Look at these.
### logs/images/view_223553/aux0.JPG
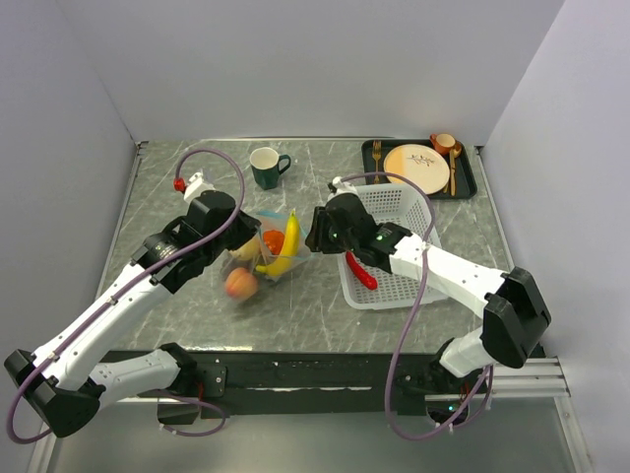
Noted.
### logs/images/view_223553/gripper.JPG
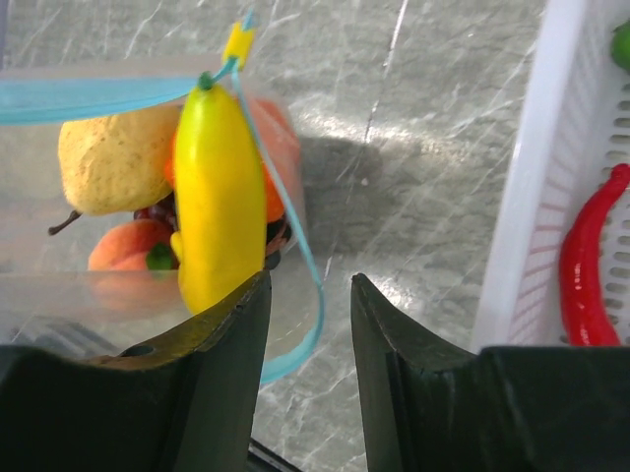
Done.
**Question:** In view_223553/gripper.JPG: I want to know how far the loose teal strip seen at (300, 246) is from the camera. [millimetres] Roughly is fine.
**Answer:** Roughly 302 mm from the viewpoint.

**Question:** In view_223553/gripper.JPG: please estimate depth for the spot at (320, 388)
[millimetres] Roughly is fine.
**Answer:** About 323 mm.

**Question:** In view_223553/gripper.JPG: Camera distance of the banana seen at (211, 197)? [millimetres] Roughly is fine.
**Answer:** The depth is 141 mm.

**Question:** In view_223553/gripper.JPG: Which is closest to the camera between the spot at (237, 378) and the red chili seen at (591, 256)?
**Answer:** That's the spot at (237, 378).

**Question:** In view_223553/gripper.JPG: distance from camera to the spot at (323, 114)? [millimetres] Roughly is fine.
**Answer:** Close to 305 mm.

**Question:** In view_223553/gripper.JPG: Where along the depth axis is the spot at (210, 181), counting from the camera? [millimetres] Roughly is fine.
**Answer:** The spot at (210, 181) sits about 139 mm away.

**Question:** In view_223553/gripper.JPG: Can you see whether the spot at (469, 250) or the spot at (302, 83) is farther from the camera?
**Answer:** The spot at (302, 83) sits farther back.

